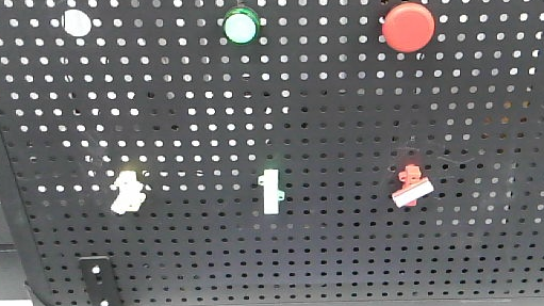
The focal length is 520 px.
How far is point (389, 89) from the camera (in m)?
0.436
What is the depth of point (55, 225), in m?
0.495
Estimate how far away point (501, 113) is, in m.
0.455
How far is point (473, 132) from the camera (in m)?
0.461
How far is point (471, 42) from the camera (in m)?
0.421
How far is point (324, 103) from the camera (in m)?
0.442
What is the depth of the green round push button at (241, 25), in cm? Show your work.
Opposite edges: (228, 38), (254, 12)
True size ~ 2.8 cm
Size in the image = sqrt((254 - 228)**2 + (38 - 12)**2) = 37 px
Distance from the camera = focal length * true size / size in the image = 520 * 2.8 / 37 = 39.4 cm
